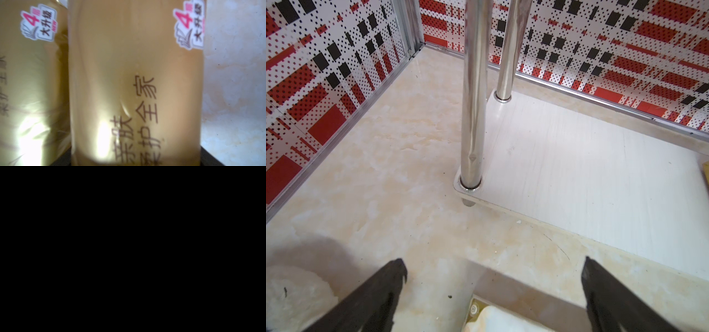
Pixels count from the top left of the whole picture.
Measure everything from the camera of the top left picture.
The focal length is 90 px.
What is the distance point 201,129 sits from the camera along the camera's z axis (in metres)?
0.14

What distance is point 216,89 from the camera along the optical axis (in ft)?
0.47

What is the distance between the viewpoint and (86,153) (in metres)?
0.05

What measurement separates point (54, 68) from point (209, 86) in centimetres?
19.3

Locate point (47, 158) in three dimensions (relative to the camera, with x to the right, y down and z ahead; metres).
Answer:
(-0.071, 0.059, 0.076)

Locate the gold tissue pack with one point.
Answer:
(136, 65)

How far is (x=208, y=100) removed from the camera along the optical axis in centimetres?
14.3

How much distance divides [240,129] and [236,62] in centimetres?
9.4

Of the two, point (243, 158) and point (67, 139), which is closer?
point (67, 139)

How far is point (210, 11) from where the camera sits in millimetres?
142

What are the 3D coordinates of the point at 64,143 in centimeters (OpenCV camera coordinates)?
(-6.2, 5.2, 8.3)

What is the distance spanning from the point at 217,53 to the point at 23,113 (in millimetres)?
232

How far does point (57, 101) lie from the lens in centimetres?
7.8

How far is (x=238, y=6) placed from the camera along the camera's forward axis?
140mm

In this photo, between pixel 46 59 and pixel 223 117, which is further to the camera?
pixel 223 117

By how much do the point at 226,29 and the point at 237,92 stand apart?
9.1cm

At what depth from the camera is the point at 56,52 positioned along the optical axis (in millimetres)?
76

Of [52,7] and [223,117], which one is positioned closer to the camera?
[52,7]
